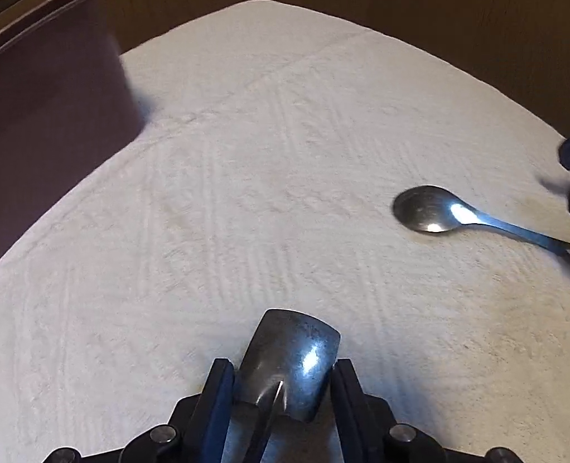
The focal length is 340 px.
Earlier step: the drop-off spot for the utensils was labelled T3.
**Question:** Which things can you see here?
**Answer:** two metal spoons (one shovel-shaped), a dark purplish container, a pale table covering, black gripper fingers

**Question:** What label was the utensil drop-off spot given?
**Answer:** T3

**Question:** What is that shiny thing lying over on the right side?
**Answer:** a metal spoon

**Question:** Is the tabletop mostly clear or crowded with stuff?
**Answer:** mostly clear

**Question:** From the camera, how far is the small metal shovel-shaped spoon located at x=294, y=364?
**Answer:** 0.118 metres.

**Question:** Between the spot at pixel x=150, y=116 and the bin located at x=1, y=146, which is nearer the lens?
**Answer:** The bin located at x=1, y=146.

